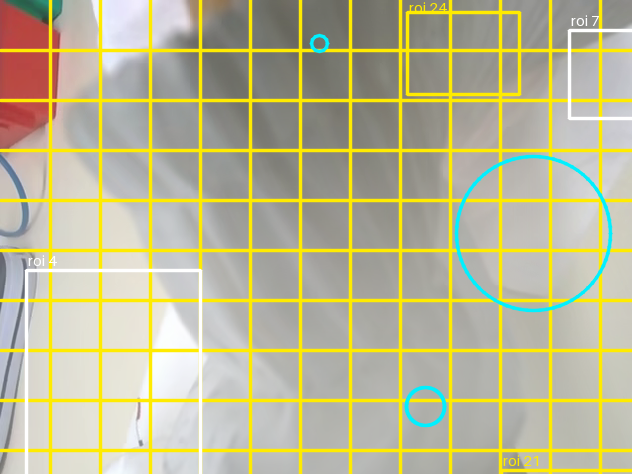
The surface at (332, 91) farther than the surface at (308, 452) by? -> 2.5 cm.
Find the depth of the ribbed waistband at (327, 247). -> 9.0 cm.
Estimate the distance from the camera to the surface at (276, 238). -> 8.8 cm.
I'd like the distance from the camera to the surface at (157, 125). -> 8.6 cm.
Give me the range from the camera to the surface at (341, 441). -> 7.5 cm.
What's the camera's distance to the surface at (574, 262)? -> 13.1 cm.
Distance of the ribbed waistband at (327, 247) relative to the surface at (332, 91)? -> 4.0 cm.
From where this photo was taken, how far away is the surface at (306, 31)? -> 9.4 cm.
